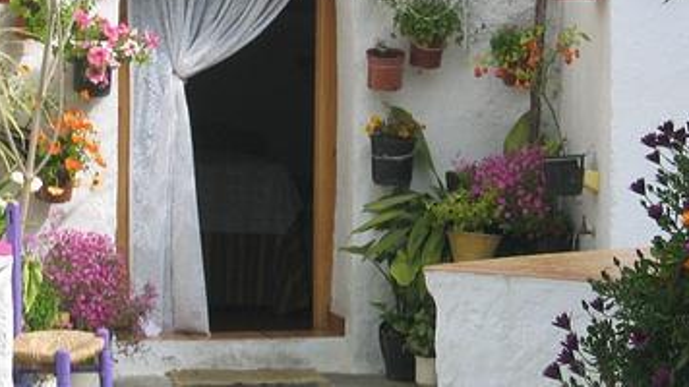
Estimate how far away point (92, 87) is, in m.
9.266
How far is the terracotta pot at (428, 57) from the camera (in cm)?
991.8
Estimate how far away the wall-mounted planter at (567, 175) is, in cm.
949.2
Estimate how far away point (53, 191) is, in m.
9.188
